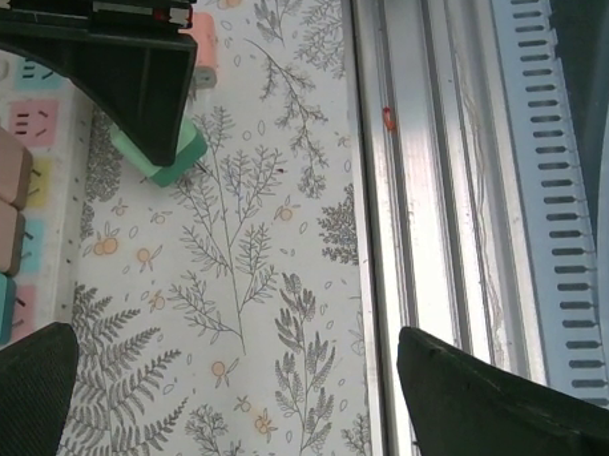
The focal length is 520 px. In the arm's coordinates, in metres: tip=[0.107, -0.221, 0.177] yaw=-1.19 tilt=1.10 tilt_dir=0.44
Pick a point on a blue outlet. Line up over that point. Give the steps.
Blue outlet: pixel (36, 229)
Spot straight below the gripper: (273, 365)
Error right in the image: about -0.144 m
Error up in the image: about 0.082 m
Image right, in the arm's axes = (cos(yaw), sin(yaw)) = (cos(-1.19), sin(-1.19)) = (0.372, -0.928)
Image up, in the arm's axes = (-sin(yaw), cos(yaw)) = (0.928, 0.372)
Move = error right * image right + error up * image up = -0.144 * (0.372, -0.928) + 0.082 * (0.928, 0.372) = (0.023, 0.164) m
New position = tip + move = (0.107, -0.221) + (0.023, 0.164) = (0.130, -0.057) m
Length of the move = sqrt(0.023^2 + 0.164^2) = 0.166 m
Lined up before moving (within 0.02 m)? 0.166 >= 0.02, so no
